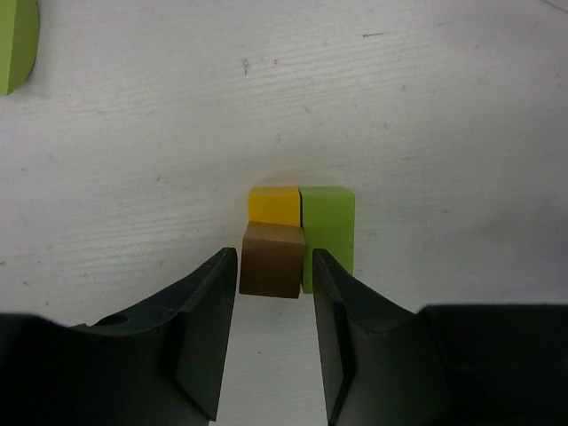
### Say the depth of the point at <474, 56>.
16.9 cm

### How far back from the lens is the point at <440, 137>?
17.7 cm

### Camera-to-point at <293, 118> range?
17.4 cm

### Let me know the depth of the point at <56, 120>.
17.1 cm

